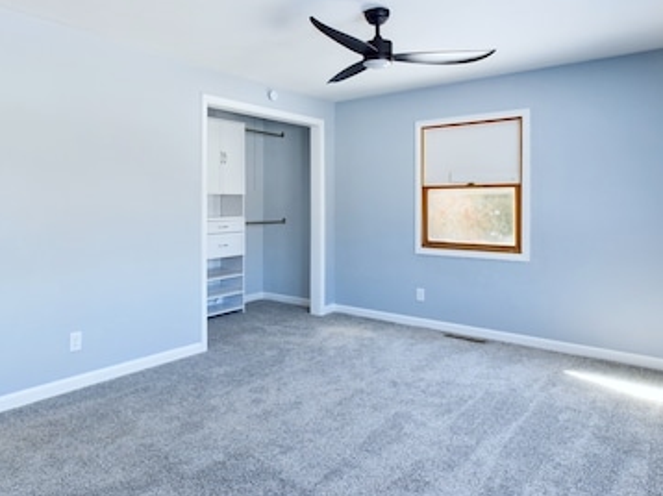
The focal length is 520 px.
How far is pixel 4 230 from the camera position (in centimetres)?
314

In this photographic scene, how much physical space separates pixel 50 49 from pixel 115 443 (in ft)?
8.27

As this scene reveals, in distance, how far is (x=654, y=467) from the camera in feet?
9.34

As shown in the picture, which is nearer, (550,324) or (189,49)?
(189,49)

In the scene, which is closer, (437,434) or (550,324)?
(437,434)

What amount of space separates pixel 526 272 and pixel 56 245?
393 centimetres

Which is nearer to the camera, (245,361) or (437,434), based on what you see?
(437,434)

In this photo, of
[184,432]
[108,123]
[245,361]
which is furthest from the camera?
[245,361]

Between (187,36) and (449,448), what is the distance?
311 cm

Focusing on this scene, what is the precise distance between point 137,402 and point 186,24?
2515 millimetres

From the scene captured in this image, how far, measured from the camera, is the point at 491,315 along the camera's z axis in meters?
5.19

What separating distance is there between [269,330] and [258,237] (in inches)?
74.9

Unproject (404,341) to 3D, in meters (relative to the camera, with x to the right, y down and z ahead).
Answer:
(0.65, 0.83, 5.04)

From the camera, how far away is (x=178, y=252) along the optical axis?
4.34 meters

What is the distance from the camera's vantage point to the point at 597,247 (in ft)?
15.1

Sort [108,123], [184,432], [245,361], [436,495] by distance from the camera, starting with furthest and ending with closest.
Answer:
[245,361]
[108,123]
[184,432]
[436,495]

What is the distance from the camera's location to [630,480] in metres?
2.71

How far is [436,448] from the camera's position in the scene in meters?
2.97

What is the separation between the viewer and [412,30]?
355 cm

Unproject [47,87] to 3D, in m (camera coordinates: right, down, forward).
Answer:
(-1.91, -1.08, 3.27)

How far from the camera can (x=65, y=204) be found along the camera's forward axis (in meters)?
3.47

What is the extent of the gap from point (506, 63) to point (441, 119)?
0.93 metres

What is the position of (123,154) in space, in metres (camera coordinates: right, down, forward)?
(-1.59, -0.72, 3.80)
